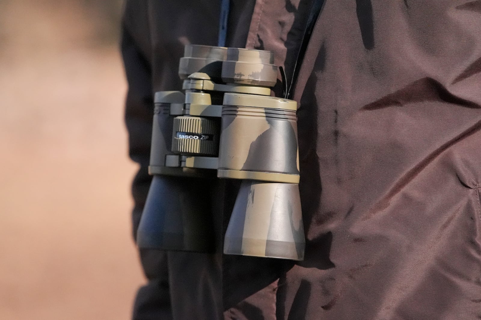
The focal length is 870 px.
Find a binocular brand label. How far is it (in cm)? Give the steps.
Pixel: (194, 136)
Endpoints: (175, 134), (213, 137)
Apparent span = √((213 − 175)² + (137 − 134)²) = 38 px
Real span ≈ 3.2 cm
Distance from the camera = focal length × real span ÷ apparent span = 870 × 3.2 ÷ 38 = 73.3 cm
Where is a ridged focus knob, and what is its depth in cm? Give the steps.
Pixel: (195, 136)
Endpoints: (173, 132), (218, 139)
Apparent span = √((218 − 173)² + (139 − 132)²) = 46 px
Real span ≈ 3.9 cm
Distance from the camera = focal length × real span ÷ apparent span = 870 × 3.9 ÷ 46 = 73.8 cm
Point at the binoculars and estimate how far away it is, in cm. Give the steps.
Pixel: (225, 149)
Endpoints: (222, 47), (226, 253)
Apparent span = √((226 − 222)² + (253 − 47)²) = 206 px
Real span ≈ 17.2 cm
Distance from the camera = focal length × real span ÷ apparent span = 870 × 17.2 ÷ 206 = 72.6 cm
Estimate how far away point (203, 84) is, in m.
0.755
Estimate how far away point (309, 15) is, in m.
0.736
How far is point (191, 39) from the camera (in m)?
0.832
